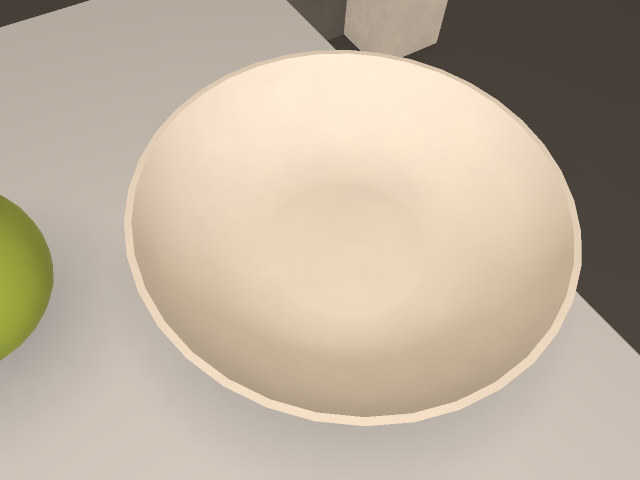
Answer this for the image: pixel (405, 340) closer to the camera than pixel (354, 170)? Yes or no?
=> yes
Tell me the distance from the viewpoint to the bowl located at (353, 237). Roughly is fine.
=> About 268 mm.
Need to know the nearer one: pixel (347, 323) or pixel (120, 62).
=> Pixel (347, 323), by the look of it.
Estimate how far pixel (354, 170) lies from the bowl located at (353, 237) in the physical scene. Roughly is fine.
=> The distance is about 44 mm.
